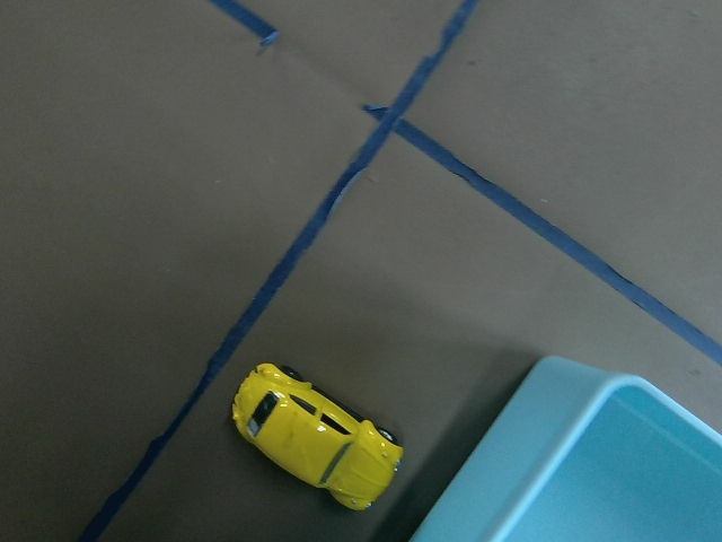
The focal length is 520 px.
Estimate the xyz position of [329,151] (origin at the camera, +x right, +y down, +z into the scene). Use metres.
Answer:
(-0.020, -0.073, 0.326)

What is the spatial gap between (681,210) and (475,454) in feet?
0.65

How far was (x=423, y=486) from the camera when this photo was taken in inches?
13.01

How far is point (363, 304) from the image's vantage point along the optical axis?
1.076 feet

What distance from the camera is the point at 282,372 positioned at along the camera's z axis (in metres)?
0.31

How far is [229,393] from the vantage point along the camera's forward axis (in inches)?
13.05

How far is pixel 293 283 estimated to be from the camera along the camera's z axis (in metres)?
0.33

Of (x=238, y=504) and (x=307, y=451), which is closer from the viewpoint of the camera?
(x=307, y=451)

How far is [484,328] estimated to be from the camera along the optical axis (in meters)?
0.33

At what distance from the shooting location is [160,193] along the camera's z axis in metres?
0.33

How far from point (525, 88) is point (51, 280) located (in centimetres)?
32.2

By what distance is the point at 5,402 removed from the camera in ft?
1.10

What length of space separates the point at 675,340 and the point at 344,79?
26.3 centimetres

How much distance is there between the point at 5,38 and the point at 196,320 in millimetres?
220

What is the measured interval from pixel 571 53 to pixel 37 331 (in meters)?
0.38

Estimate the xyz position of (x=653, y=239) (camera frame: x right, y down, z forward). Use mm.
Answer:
(182, -18, 325)

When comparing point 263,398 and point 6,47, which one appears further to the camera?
point 6,47

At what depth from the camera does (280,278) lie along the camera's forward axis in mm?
328

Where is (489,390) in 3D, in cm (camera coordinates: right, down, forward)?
(8.0, 7.6, 32.8)

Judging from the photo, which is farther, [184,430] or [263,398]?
[184,430]

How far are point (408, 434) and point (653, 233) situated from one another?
19.8cm
